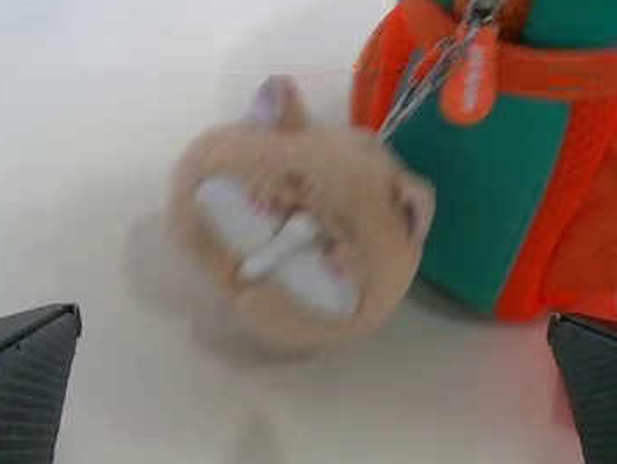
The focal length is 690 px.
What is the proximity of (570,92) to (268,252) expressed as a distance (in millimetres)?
91

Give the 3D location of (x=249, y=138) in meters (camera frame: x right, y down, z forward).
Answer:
(-0.016, -0.026, 0.191)

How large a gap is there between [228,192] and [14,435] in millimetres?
117

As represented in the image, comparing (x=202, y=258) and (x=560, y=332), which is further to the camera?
(x=202, y=258)

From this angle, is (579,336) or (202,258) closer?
(579,336)

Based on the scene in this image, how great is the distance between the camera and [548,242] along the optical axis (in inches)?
8.56

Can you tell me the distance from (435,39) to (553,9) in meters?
0.031

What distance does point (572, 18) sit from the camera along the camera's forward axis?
0.180 meters

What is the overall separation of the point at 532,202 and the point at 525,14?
0.180 feet

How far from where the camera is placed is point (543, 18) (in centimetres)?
18.3

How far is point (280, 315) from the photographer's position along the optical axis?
191 millimetres

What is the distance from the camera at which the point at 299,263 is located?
0.600 ft

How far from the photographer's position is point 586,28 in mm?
181

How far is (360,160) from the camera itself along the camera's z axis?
0.180m

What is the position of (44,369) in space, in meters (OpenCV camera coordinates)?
(-0.035, 0.018, 0.088)

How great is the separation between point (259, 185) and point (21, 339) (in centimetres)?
10.8

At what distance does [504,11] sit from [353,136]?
50mm

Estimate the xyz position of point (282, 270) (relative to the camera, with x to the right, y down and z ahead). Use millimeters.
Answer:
(-7, 10, 185)

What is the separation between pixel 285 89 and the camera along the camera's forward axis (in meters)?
0.207

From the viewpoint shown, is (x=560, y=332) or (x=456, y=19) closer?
(x=560, y=332)

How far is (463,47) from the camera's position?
0.604 ft
